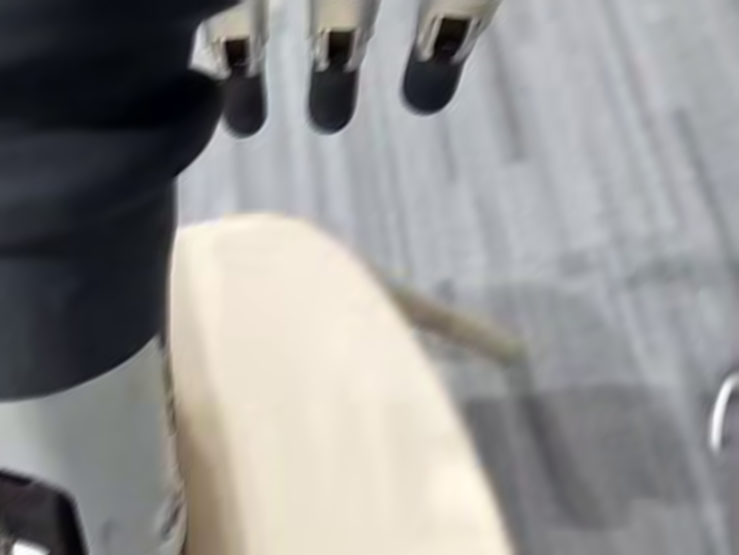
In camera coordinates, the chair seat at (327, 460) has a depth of 20.4 cm.
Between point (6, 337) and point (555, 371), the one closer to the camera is point (6, 337).
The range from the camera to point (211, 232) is 24.2 cm.
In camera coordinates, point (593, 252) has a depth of 60.4 cm.
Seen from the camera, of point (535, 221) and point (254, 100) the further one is point (535, 221).
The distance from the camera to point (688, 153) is 59.6 cm.
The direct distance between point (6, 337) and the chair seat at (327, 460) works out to 16.8 cm.
